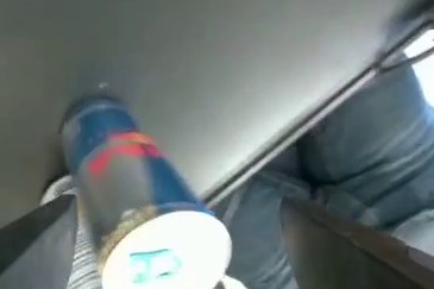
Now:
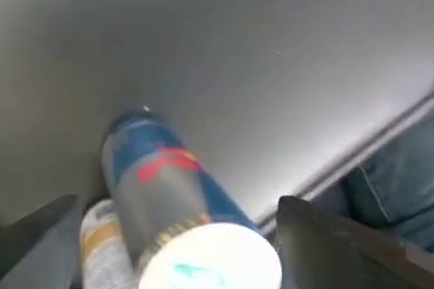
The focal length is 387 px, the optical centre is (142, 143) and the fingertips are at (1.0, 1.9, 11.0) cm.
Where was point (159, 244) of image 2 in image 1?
[121, 233]
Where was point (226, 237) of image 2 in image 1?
[183, 222]
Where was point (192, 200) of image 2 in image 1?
[150, 188]
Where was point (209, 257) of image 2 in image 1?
[168, 241]
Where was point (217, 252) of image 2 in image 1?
[175, 237]
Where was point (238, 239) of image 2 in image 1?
[193, 223]
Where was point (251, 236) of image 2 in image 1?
[205, 218]
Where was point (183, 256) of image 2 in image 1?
[144, 241]
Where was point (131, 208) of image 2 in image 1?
[92, 194]
